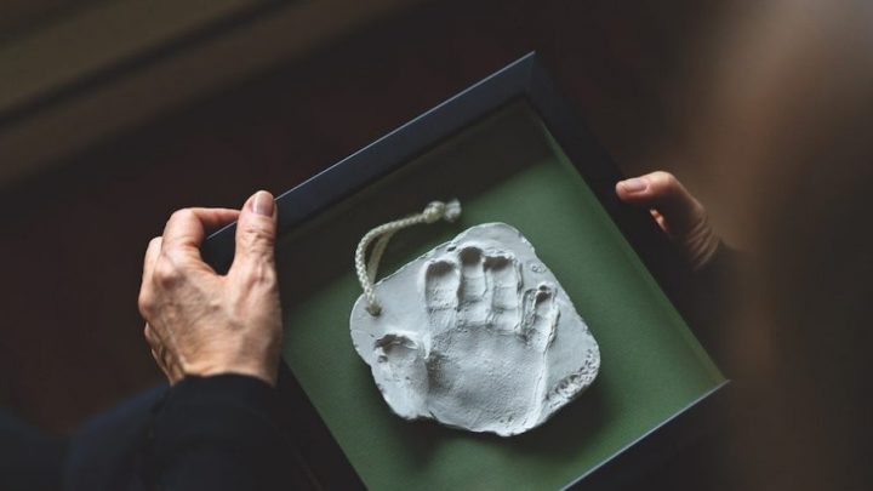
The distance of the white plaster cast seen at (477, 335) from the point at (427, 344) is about 30 mm.
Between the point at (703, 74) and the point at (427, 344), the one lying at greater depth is the point at (703, 74).
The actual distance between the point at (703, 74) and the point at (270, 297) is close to 474 mm.
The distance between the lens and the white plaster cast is 765 mm.
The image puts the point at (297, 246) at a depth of 772 mm.
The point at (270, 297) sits 752 mm from the camera.
